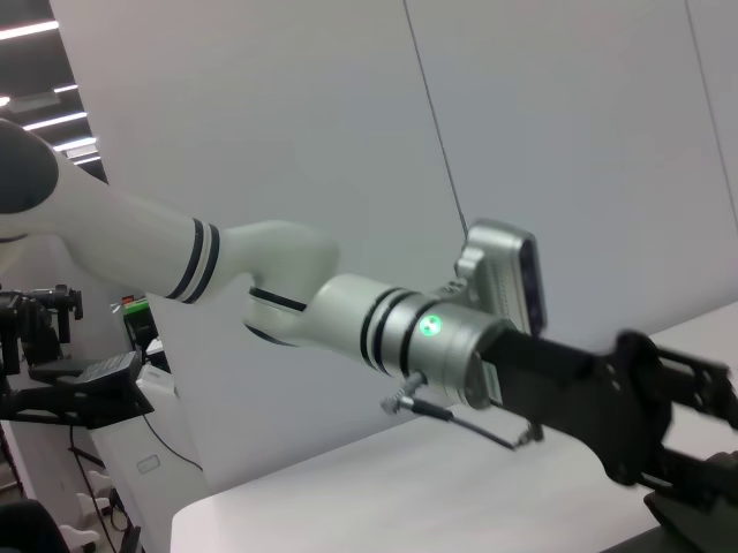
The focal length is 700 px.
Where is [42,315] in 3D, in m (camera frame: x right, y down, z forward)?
(-0.850, 0.091, 1.797)

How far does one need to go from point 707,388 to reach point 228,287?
577mm

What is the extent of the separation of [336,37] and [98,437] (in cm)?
124.7

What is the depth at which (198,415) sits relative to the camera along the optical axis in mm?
834

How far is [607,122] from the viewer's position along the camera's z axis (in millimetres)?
948

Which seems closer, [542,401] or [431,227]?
[542,401]

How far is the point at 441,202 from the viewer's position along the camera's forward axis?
0.898m

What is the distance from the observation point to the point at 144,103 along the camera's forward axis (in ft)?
2.640

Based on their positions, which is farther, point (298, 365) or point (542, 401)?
point (298, 365)

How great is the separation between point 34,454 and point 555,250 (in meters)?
3.012

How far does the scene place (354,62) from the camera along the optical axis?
861 mm

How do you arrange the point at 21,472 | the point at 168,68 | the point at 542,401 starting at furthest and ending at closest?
the point at 21,472, the point at 168,68, the point at 542,401

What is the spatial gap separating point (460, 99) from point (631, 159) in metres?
0.256

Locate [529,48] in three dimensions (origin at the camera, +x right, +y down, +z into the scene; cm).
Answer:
(20.0, -30.1, 91.6)

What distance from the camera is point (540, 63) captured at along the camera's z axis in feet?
3.022

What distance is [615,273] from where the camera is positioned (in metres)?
0.961

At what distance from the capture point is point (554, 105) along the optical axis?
0.929 meters

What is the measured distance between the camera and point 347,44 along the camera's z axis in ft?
2.816

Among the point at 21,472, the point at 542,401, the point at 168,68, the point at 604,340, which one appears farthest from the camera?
the point at 21,472

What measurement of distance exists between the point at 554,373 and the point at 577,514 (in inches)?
6.80

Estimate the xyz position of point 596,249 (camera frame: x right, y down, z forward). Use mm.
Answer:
(300, -41, 953)

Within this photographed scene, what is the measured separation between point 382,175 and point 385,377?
25.6 cm

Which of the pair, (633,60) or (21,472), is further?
(21,472)
